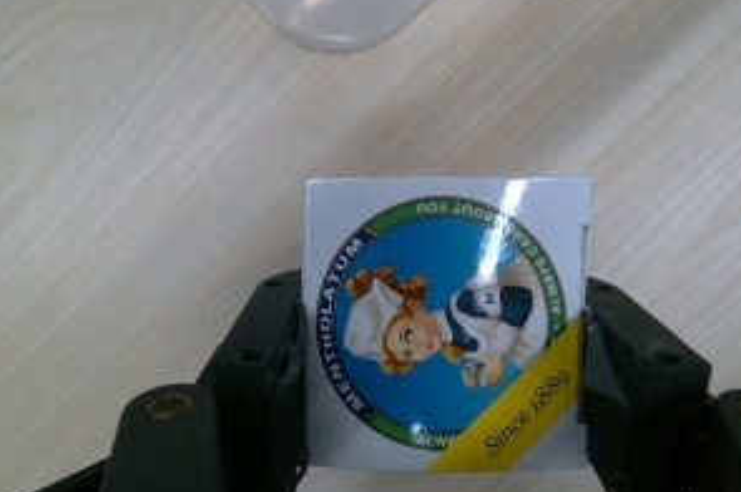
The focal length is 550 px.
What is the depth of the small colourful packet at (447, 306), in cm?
8.9
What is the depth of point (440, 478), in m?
0.164
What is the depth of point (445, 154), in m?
0.165
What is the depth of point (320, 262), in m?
0.091
